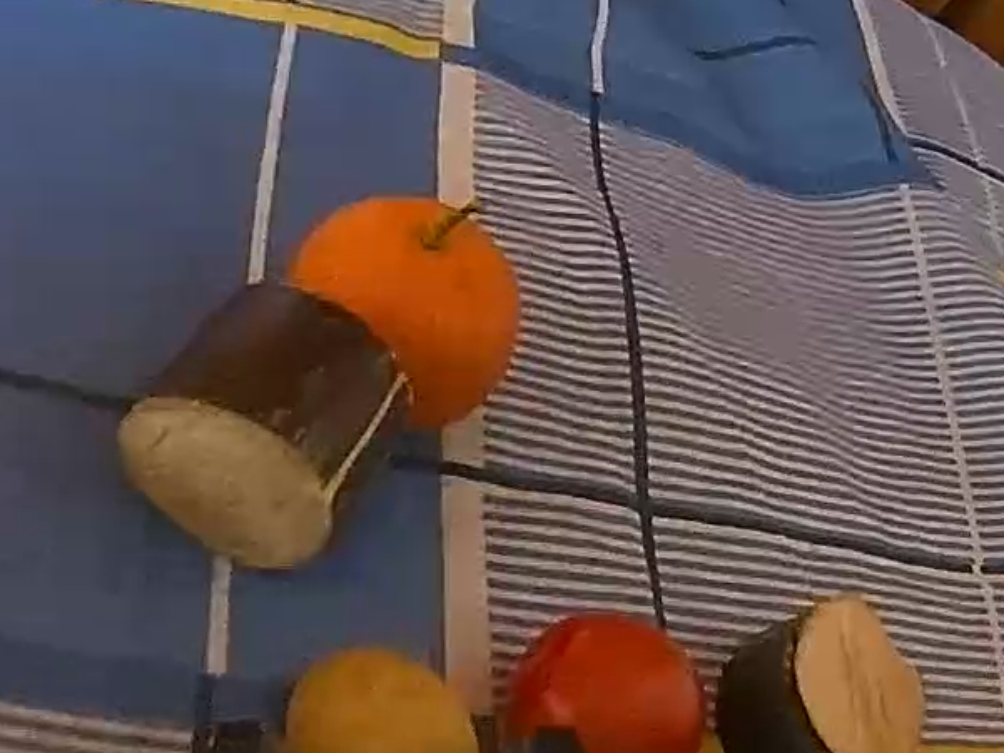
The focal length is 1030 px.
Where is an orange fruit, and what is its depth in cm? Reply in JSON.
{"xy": [413, 266], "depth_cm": 15.5}
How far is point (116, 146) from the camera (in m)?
0.187
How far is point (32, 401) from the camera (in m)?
0.156
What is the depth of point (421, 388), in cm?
15.6
